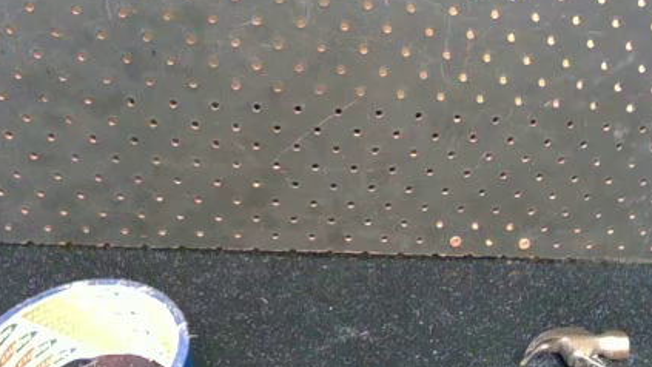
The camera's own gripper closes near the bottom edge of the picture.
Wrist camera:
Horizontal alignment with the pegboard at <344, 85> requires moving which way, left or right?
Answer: Left.
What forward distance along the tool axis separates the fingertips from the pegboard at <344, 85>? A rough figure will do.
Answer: 23 cm.
